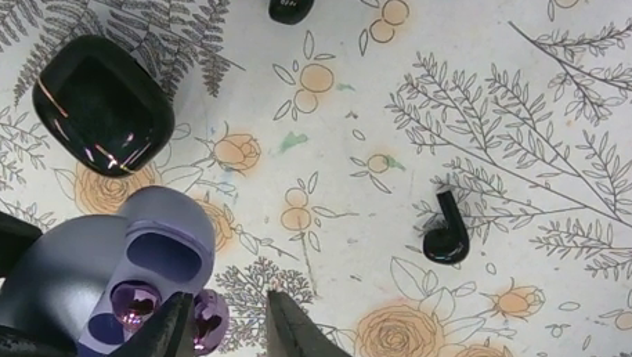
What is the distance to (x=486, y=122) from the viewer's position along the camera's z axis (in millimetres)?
244

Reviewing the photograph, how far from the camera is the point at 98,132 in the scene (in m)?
0.22

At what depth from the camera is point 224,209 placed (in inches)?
10.24

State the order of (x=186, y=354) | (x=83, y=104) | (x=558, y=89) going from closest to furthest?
(x=186, y=354) → (x=83, y=104) → (x=558, y=89)

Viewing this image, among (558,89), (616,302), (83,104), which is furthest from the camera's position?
(616,302)

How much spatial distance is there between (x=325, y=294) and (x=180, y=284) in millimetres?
138

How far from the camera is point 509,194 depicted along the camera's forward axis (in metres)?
0.26

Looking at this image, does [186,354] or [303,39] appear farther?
[303,39]

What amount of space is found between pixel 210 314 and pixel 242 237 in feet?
0.37

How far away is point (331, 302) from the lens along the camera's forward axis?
27.7cm

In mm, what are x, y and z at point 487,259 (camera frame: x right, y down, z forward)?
(72, 35, 267)

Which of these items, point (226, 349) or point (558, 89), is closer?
point (558, 89)

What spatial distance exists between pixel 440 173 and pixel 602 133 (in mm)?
60

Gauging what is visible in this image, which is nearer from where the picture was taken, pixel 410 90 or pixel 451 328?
pixel 410 90

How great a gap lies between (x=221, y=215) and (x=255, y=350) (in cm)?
7.5

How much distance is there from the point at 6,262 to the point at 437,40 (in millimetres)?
169

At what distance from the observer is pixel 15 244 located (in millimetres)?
132

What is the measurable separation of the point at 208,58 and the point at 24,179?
0.10 metres

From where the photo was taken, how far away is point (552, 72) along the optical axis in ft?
0.78

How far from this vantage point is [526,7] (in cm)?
22.9

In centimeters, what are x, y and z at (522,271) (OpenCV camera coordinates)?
(8.7, 4.1, 26.9)

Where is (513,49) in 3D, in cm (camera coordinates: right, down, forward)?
(7.1, -4.6, 23.5)

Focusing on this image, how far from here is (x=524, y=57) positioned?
23.6 cm
